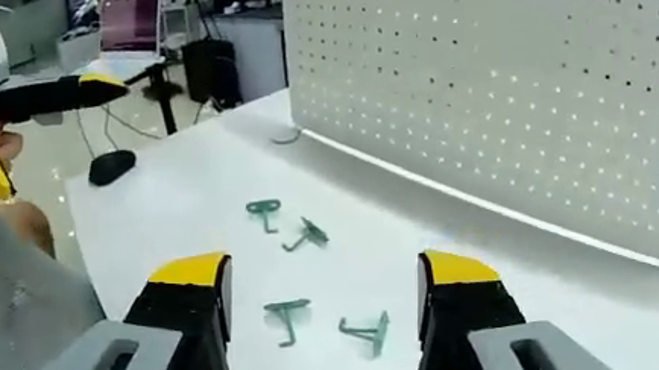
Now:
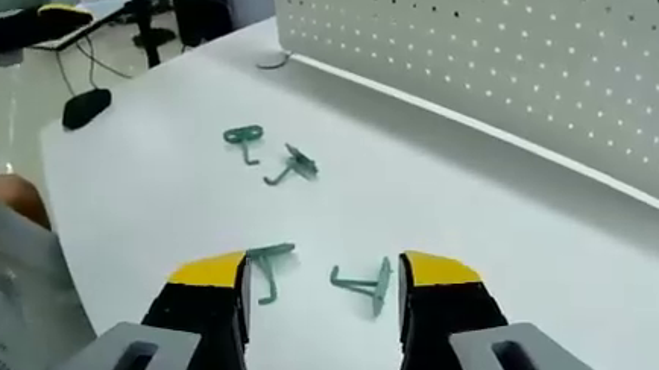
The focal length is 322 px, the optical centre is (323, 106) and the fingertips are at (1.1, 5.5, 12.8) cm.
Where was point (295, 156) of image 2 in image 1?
[308, 227]
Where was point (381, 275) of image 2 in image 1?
[381, 323]
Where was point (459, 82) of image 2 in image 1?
[452, 162]
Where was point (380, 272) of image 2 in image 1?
[380, 321]
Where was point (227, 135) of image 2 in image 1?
[249, 206]
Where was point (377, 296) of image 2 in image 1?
[377, 340]
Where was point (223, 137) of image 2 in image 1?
[246, 208]
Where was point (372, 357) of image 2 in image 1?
out of view
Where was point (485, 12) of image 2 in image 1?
[475, 100]
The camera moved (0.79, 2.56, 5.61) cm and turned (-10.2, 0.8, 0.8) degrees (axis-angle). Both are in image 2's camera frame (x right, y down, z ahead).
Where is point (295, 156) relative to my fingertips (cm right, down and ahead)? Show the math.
Match in image 1: (308, 227)
Lens distortion: small
Corrected for the turn = (308, 227) rotated by (10.2, -0.8, -0.8) degrees = (306, 165)
Parallax in x = 306 - 295 = 11 px
Pixels from centre = 306 - 323 = -17 px
Depth = (focal length * move right - pixels from centre * move ahead) / parallax = (322 * 0.79 - (-17) * 5.61) / 11 = (254.38 - (-95.37)) / 11 = 349.75 / 11 = 31.8 cm
Right of the camera: about -2.8 cm
Down from the camera: about 5.1 cm
Offset = (right, down, depth) - fingertips = (-2.8, 5.1, 31.8) - (1.1, 5.5, 12.8) = (-3.9, -0.4, 19.0) cm
Would the fingertips close on that exact spot? no
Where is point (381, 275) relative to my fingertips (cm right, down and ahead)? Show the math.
Match in image 1: (381, 323)
Lens distortion: too large to triangulate
Estimated depth: about 19.4 cm
Right of the camera: about 3.9 cm
Down from the camera: about 11.5 cm
Offset = (right, down, depth) - fingertips = (3.9, 11.5, 19.4) - (1.1, 5.5, 12.8) = (2.8, 6.0, 6.6) cm
Would the fingertips close on that exact spot? no
